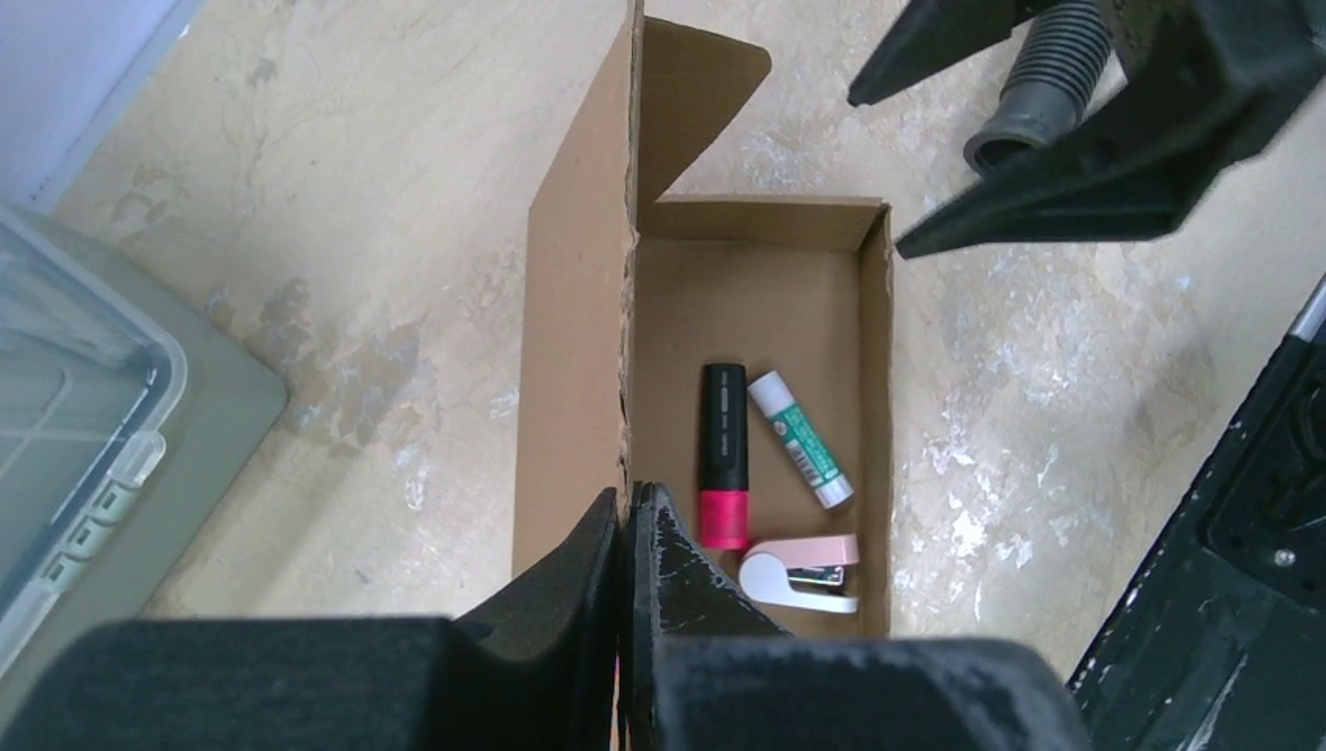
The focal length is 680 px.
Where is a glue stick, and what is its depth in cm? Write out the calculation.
Pixel: (771, 395)
Edges: (759, 377), (841, 502)
Size in pixels = √((841 - 759)² + (502 - 377)²) = 149 px
Actual size ≈ 8.4 cm
Depth = focal length · actual size / size in pixels = 680 · 8.4 / 149 = 38.3 cm
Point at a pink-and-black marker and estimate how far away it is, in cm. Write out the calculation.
Pixel: (724, 476)
Edges: (723, 363), (723, 548)
Size in pixels = 548 - 363 = 185 px
Actual size ≈ 10.4 cm
Depth = focal length · actual size / size in pixels = 680 · 10.4 / 185 = 38.2 cm
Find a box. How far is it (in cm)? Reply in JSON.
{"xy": [674, 282], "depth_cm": 41.1}
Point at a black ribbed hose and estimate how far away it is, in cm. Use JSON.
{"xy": [1051, 82], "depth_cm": 36.1}
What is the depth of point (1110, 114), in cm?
16.8
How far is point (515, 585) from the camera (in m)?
0.092
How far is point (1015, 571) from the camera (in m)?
0.381
